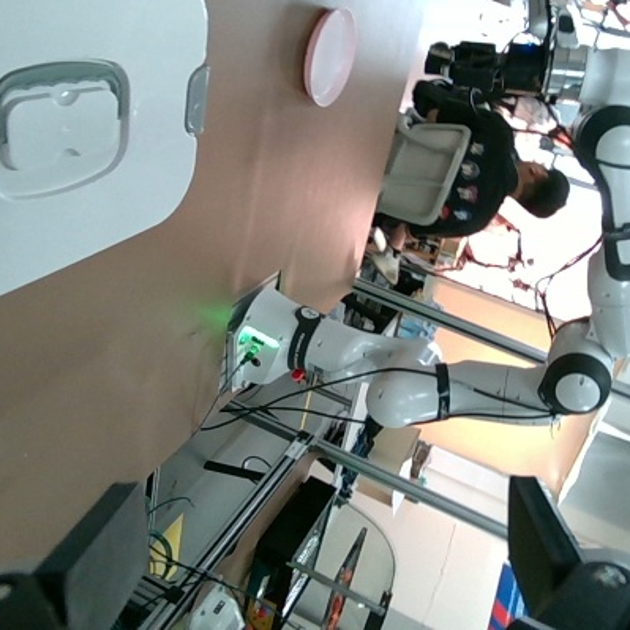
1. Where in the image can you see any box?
(10,123)
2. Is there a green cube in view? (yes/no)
No.
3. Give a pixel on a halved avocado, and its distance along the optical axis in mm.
I can't see the halved avocado here.
